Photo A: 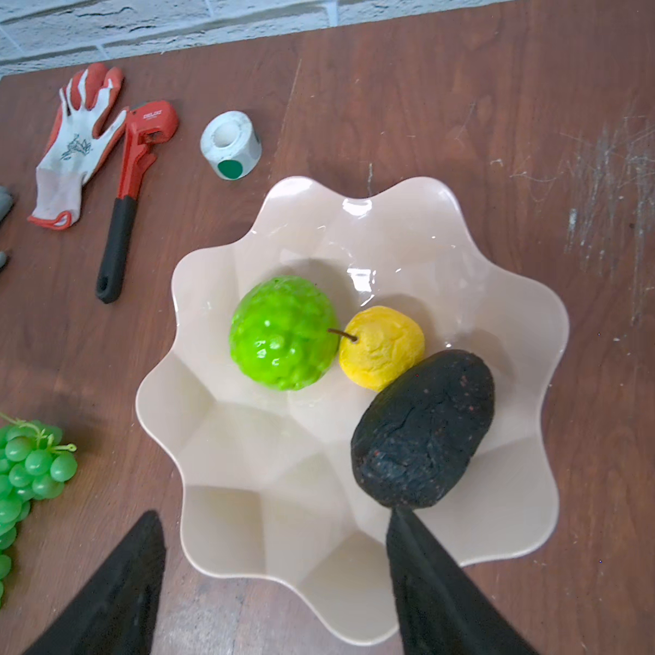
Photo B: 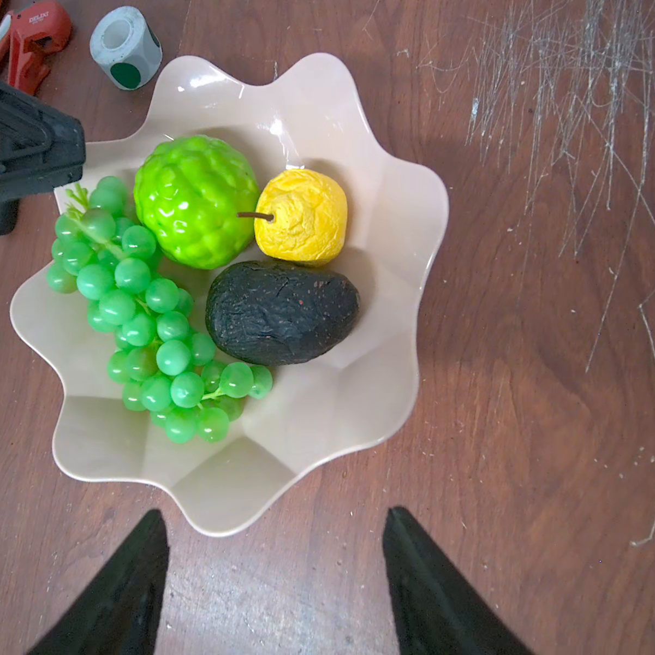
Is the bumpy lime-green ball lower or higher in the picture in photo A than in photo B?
lower
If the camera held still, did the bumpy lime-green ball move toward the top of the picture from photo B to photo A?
no
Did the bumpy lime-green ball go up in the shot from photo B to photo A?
no
